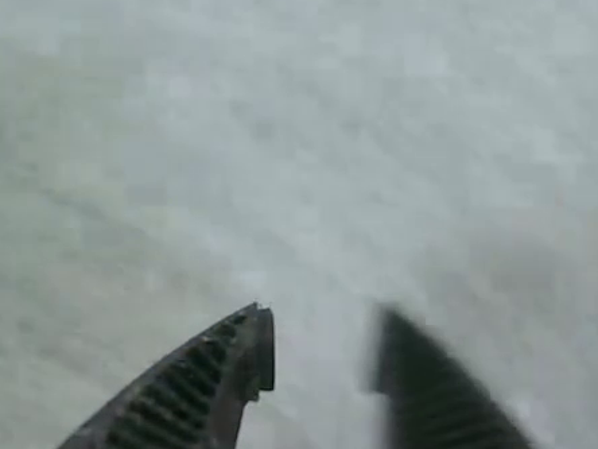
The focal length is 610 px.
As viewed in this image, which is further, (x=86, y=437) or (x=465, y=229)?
(x=465, y=229)

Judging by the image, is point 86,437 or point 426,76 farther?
point 426,76

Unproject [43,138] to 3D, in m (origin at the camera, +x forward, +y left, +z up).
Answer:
(0.195, 0.080, 0.027)

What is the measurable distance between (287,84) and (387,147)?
0.04 metres

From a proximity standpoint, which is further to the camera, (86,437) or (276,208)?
(276,208)

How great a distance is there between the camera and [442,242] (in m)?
0.21

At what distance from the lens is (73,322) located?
20.5 cm

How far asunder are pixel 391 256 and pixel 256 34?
8.4cm

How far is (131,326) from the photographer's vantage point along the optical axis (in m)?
0.21

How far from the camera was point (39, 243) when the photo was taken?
20.0 cm

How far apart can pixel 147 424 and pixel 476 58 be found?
15.6cm

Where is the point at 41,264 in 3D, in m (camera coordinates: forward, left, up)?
(0.201, 0.084, -0.013)

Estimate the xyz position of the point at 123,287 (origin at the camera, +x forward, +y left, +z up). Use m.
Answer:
(0.204, 0.058, -0.021)

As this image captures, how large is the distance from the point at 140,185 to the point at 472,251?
113 millimetres

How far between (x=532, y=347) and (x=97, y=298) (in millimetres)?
151

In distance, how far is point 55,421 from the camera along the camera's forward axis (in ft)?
0.69

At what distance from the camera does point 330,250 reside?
0.675ft

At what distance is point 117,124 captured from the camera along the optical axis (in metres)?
0.20

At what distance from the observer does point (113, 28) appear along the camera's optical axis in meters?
0.19

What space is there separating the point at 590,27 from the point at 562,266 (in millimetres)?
79

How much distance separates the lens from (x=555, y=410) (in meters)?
0.22
